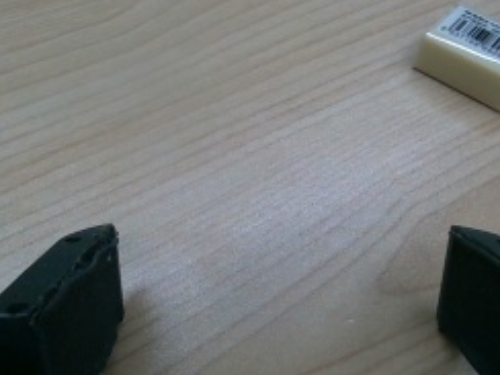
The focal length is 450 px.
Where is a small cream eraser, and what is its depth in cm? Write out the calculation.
Location: (480, 56)
Edge pixels: (463, 90), (497, 22)
Size in the image = sqrt((497 - 463)^2 + (90 - 22)^2) = 76 px
Actual size: about 2.2 cm
Depth = focal length * actual size / size in the image = 450 * 2.2 / 76 = 13.0 cm
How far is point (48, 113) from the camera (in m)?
0.135
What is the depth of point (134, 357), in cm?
10.0
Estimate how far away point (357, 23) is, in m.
0.156
